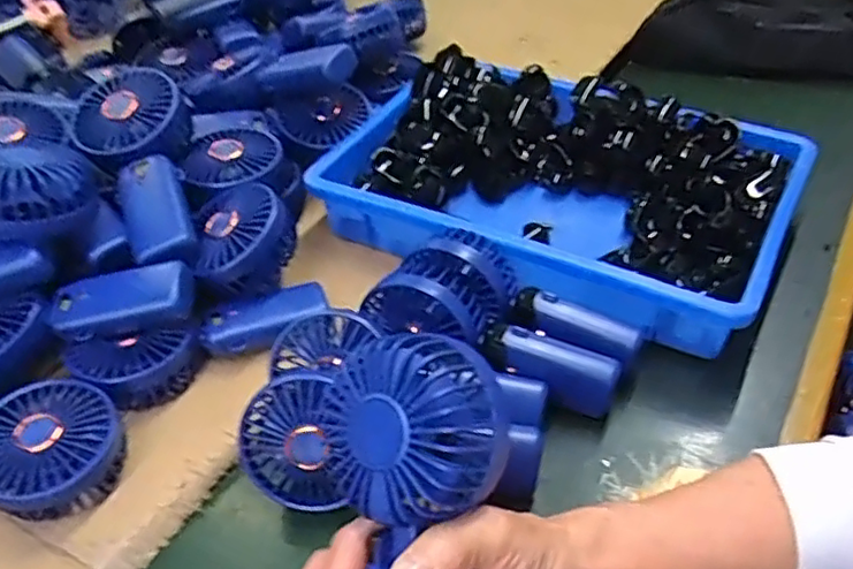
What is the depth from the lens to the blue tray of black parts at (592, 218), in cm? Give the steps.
Edges: (320, 156), (763, 304)
Real span across the line of sight ≈ 39.8 cm
Apparent span = √((763 - 320)² + (304 - 156)²) = 467 px
Focal length ≈ 720 px
Distance from the camera = focal length · real span / apparent span = 720 · 39.8 / 467 = 61.4 cm
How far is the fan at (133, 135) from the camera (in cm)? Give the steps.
Edges: (133, 66), (140, 265)
Real span across the line of sight ≈ 15.3 cm
Apparent span = √((140 - 133)² + (265 - 66)²) = 199 px
Distance from the camera = focal length · real span / apparent span = 720 · 15.3 / 199 = 55.4 cm
